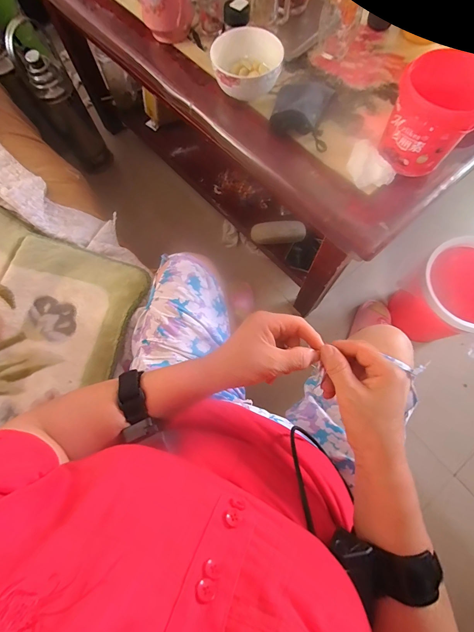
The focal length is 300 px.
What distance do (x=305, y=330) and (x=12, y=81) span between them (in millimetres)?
1236

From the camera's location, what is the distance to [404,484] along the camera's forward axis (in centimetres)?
26.1

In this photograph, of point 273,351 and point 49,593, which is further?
point 273,351

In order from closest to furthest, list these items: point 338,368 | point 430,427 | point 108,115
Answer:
point 338,368 → point 430,427 → point 108,115

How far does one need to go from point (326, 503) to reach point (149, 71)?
822mm

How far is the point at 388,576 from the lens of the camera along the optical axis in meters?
0.257

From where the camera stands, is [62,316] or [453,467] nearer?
[62,316]

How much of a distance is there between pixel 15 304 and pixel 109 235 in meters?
0.213

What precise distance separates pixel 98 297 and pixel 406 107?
59.0cm

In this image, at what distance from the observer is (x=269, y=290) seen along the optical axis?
3.267ft

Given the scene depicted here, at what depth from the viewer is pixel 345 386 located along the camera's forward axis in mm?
288

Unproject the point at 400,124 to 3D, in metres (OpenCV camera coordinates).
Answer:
(0.255, -0.299, 0.470)

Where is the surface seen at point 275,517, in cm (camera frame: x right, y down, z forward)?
(3.4, 17.8, 26.6)

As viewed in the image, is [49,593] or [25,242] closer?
[49,593]

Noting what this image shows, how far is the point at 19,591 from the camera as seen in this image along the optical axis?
0.156m

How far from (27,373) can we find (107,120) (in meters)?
1.069

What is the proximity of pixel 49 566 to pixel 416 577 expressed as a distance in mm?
278

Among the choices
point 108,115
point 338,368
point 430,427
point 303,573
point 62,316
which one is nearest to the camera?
point 303,573

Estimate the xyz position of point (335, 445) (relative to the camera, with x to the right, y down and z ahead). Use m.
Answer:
(0.138, 0.180, 0.420)

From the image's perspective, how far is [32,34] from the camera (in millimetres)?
1168

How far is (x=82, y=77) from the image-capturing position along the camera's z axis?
39.74 inches

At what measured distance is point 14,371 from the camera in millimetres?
525

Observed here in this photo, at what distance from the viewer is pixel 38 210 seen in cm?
58.1
